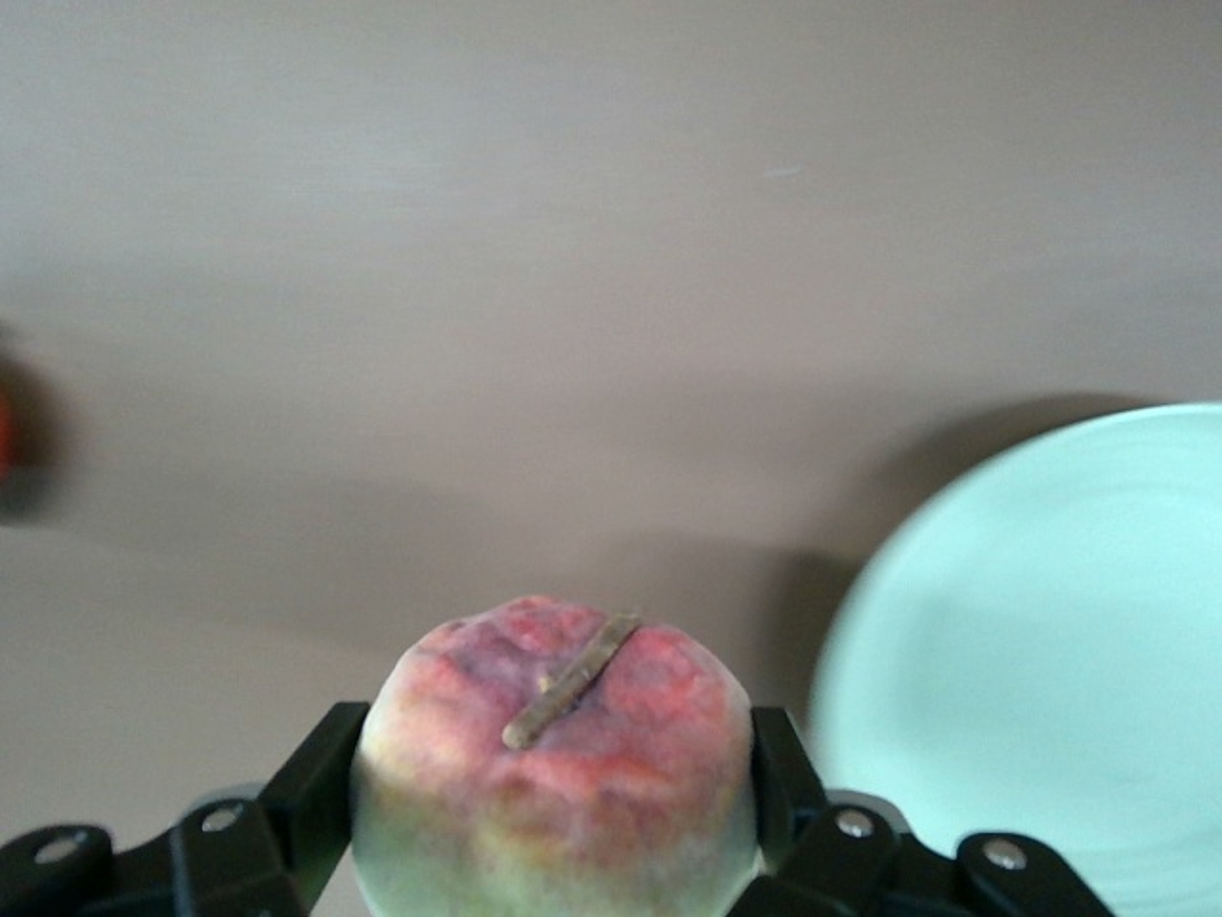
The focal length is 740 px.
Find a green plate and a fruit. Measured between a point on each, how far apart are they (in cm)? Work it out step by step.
Green plate: pixel (1020, 673), depth ≈ 27.7 cm
Fruit: pixel (621, 816), depth ≈ 11.1 cm
Gap in the image plane ≈ 15.5 cm
Depth gap = 27.7 − 11.1 = 16.6 cm
Straight-line distance = √(gap in the image plane² + depth gap²) = √(15.5² + 16.6²) = 22.7 cm
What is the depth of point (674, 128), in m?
0.254
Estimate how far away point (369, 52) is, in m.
0.258
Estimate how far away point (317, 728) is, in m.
0.138
